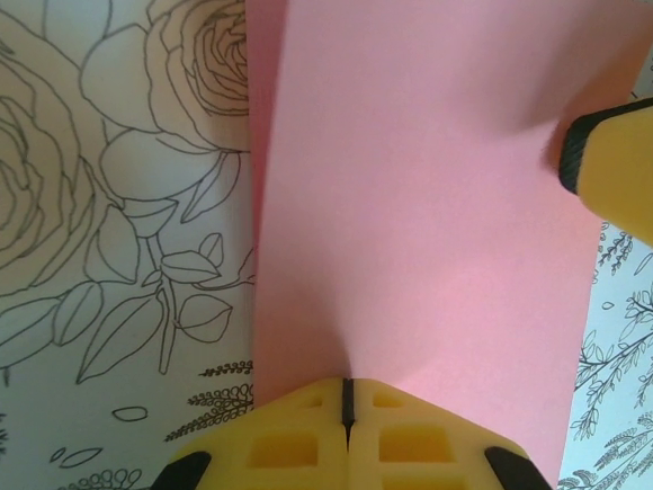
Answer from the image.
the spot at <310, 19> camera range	6.9 cm
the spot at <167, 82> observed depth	6.4 cm
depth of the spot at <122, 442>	7.7 cm
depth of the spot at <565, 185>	9.7 cm
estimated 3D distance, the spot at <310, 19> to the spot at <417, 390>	8.1 cm
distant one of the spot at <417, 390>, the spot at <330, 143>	The spot at <417, 390>
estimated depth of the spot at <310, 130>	7.4 cm
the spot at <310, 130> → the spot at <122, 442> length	6.3 cm
